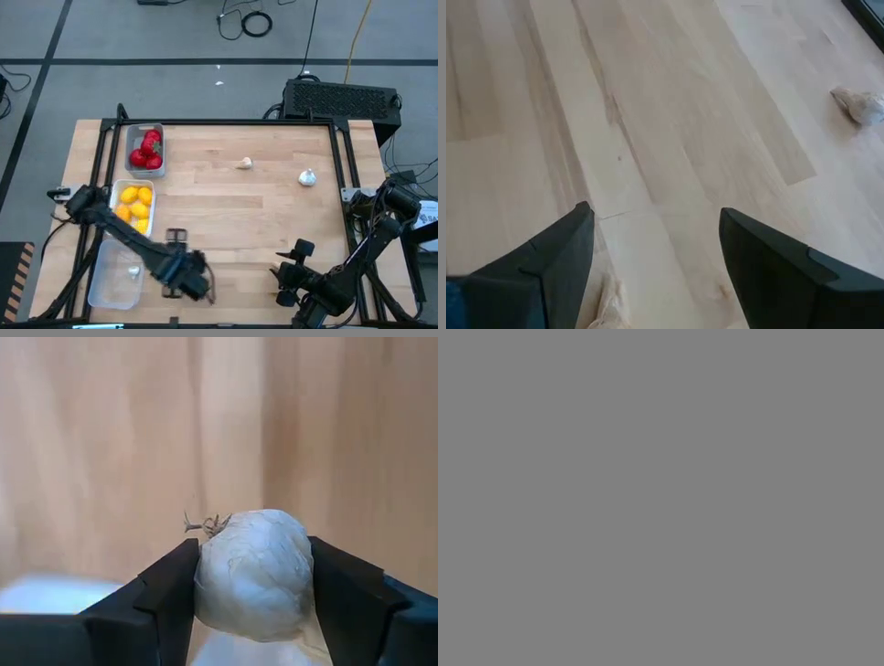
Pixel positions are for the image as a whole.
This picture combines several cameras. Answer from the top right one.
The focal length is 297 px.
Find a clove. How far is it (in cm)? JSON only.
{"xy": [863, 104], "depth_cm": 34.3}
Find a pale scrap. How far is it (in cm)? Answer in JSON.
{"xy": [606, 306], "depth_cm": 18.6}
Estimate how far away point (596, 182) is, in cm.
22.0
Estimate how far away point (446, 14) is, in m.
0.244
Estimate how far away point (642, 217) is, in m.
0.221
